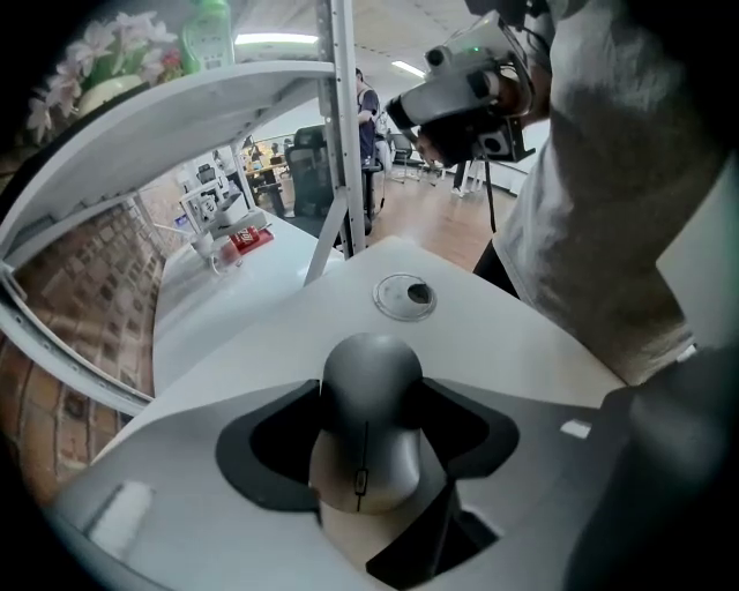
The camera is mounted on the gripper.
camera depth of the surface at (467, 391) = 8 centimeters
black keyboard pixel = Not visible
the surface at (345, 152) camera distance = 24 centimeters
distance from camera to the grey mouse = 11 centimeters
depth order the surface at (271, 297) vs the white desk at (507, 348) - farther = The surface at (271, 297)
